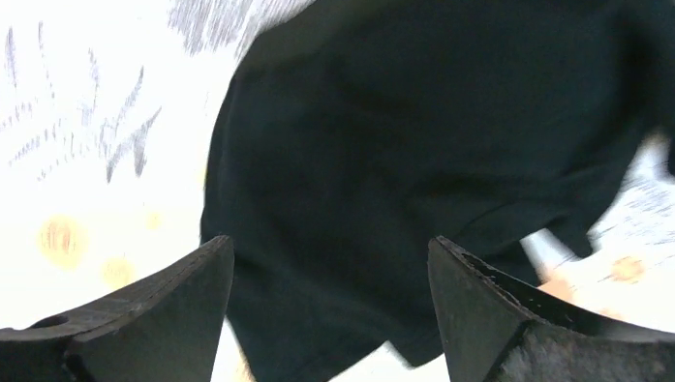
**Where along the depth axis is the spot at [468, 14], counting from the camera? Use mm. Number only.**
230

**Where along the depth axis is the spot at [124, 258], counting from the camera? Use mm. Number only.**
253

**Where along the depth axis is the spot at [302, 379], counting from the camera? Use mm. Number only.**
247

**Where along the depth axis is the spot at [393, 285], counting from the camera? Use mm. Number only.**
246

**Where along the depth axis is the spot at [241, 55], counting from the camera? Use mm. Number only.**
255

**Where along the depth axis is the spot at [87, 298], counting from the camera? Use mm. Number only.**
253

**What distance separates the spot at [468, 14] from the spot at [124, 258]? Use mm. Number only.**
245

